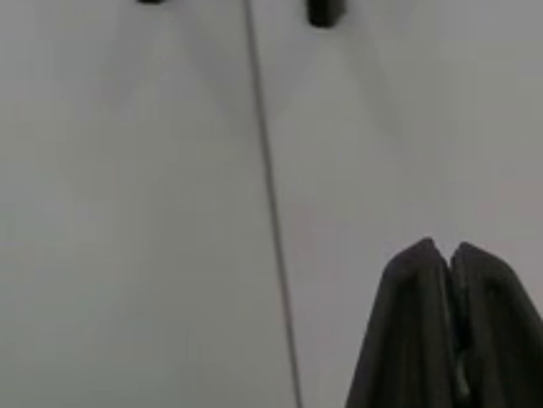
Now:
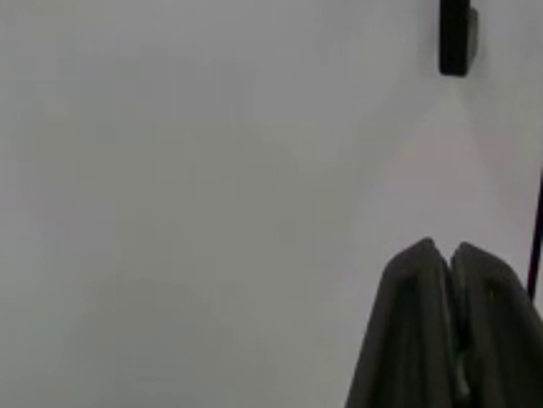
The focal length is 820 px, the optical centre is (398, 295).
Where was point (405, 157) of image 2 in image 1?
[139, 80]
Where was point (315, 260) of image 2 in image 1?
[89, 180]
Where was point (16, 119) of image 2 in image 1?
out of view
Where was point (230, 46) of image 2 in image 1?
out of view
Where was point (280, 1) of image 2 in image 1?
out of view
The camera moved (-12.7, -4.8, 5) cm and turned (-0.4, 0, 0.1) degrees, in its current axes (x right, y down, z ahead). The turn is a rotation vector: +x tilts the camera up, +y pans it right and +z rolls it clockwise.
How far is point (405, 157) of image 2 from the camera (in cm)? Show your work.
Same point in image 1: (139, 80)
Lens distortion: small
With the camera's turn undone = (139, 80) rotated by (0.4, 0, -0.1) degrees = (138, 74)
Disparity in x = 138 - 405 = -267 px
Pixels from centre = 138 - 398 = -260 px
Depth = (focal length * move right - pixels from centre * move ahead) / disparity = (820 * (-12.7) - (-260) * 5) / (-267) = (-10414 - (-1300)) / (-267) = -9114 / (-267) = 34.1 cm
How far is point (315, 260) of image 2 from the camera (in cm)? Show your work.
Same point in image 1: (89, 180)
Lens distortion: small
With the camera's turn undone = (89, 180) rotated by (0.4, 0, -0.1) degrees = (88, 175)
Disparity in x = 88 - 315 = -227 px
Pixels from centre = 88 - 398 = -310 px
Depth = (focal length * move right - pixels from centre * move ahead) / disparity = (820 * (-12.7) - (-310) * 5) / (-227) = (-10414 - (-1550)) / (-227) = -8864 / (-227) = 39.0 cm
